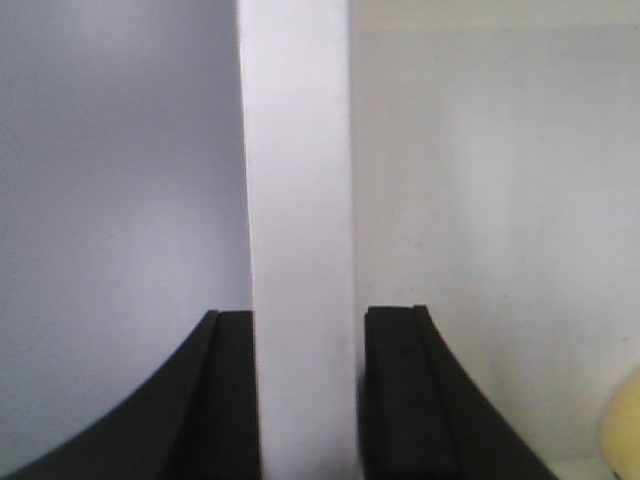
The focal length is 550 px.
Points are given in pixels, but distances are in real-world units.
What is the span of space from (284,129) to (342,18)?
0.019m

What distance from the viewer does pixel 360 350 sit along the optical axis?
0.319 feet

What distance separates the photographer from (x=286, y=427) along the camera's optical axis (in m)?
0.085

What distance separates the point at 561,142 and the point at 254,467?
0.929ft

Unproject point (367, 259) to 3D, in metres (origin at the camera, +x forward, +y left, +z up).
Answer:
(0.324, -0.028, -0.011)

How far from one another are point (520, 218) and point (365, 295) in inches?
3.87

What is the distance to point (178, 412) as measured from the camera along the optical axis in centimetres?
8.1

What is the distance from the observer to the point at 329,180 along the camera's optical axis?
3.41 inches

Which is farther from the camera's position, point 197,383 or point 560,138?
point 560,138

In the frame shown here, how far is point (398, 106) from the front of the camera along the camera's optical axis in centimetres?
30.0

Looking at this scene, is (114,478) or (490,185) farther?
(490,185)

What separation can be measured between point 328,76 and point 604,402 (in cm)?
32.1

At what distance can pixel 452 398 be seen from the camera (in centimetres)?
8.7

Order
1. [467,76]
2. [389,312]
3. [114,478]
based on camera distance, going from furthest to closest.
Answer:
1. [467,76]
2. [389,312]
3. [114,478]

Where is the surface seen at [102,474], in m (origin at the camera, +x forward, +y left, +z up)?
(0.068, 0.026, -0.028)

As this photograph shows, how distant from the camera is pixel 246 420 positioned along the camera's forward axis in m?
0.087

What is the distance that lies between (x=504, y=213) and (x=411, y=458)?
25.6cm

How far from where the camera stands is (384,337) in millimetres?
102

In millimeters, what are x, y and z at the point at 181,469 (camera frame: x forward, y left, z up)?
(75, 18, -30)

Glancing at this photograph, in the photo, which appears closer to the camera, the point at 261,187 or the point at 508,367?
the point at 261,187

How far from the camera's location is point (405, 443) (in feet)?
0.254

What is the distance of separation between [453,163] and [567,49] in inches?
3.64

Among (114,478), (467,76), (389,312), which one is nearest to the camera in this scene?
(114,478)
